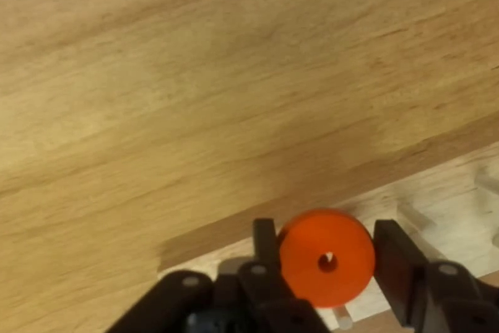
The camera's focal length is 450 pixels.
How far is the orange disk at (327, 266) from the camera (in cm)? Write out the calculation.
Physical size ≈ 3.5 cm
Opposite edges: (327, 209), (327, 307)
Size in pixels = 307 - 209 = 98 px
Distance = focal length · physical size / size in pixels = 450 · 3.5 / 98 = 16.1 cm
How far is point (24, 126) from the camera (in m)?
0.191
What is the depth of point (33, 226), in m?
0.201
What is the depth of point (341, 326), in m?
0.180
